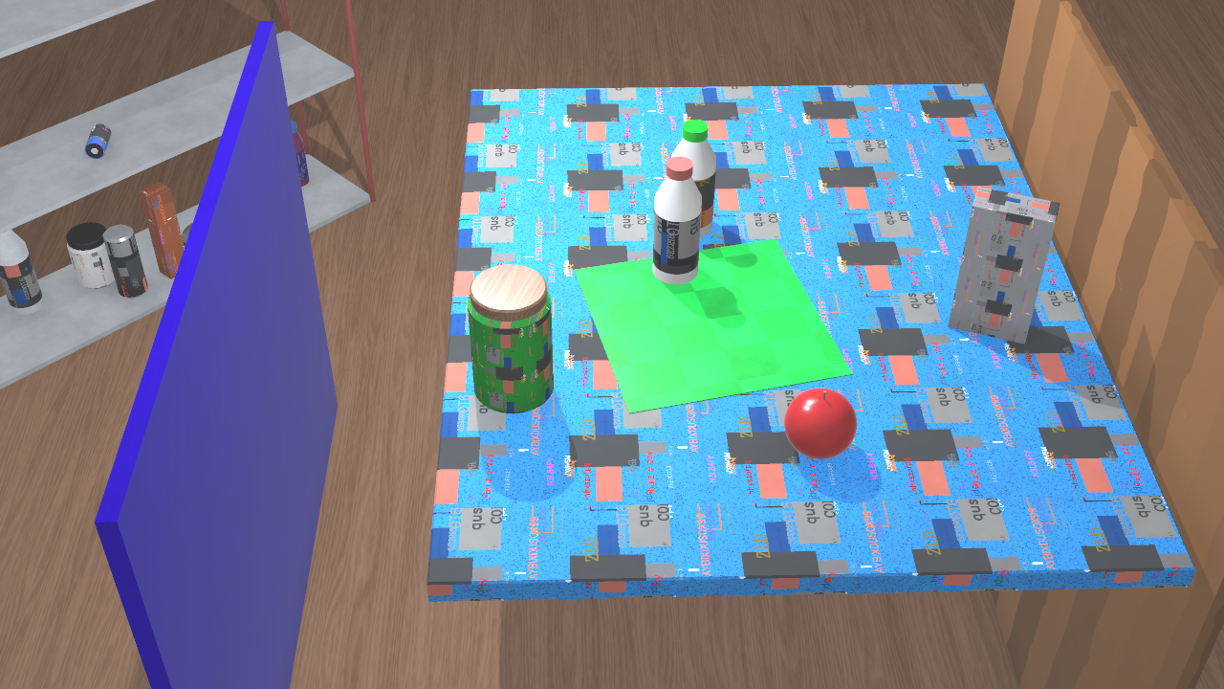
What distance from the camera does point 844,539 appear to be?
54.95 inches

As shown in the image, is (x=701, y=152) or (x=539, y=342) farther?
(x=701, y=152)

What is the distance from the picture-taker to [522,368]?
1481 mm

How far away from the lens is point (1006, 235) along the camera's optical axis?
60.50 inches

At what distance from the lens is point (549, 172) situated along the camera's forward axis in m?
1.874

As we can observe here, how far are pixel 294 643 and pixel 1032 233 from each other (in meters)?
1.169

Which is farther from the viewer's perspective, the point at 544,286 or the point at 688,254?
the point at 688,254

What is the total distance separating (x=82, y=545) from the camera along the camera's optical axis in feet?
7.218

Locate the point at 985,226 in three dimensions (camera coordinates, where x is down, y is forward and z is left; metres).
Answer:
(-0.127, 1.539, -0.400)

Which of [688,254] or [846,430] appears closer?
[846,430]

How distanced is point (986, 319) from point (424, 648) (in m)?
0.942

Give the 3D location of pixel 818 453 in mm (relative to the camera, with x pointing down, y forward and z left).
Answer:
(109, 1447, -208)

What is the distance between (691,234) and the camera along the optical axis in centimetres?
165.4

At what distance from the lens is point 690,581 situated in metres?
1.360

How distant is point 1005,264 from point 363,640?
3.497 ft

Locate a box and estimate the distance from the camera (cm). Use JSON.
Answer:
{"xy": [1002, 264], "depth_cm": 156.1}

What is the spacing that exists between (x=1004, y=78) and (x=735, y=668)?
0.917 meters

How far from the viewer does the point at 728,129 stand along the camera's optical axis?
6.413 ft
